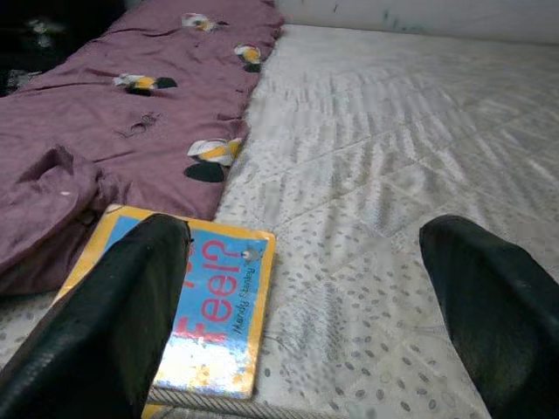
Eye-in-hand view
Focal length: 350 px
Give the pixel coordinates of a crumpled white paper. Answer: no crumpled white paper in this image
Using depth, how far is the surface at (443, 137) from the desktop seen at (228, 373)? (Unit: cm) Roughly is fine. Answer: desktop not visible
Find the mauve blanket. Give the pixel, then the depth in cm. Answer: (96, 131), 57 cm
